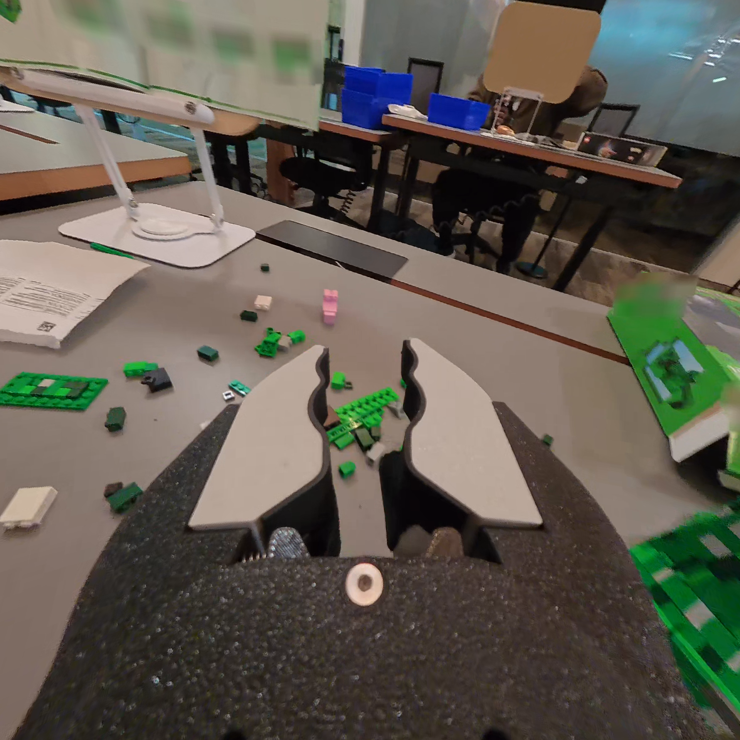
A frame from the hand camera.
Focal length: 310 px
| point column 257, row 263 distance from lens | 18 in. |
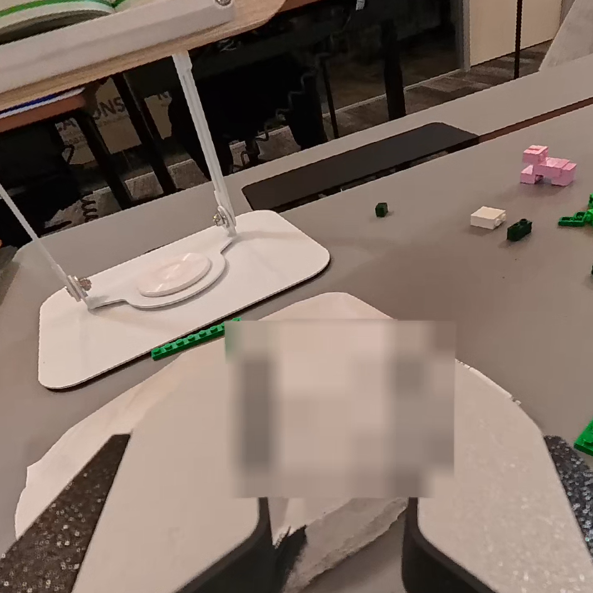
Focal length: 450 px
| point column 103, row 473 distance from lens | 3 in. |
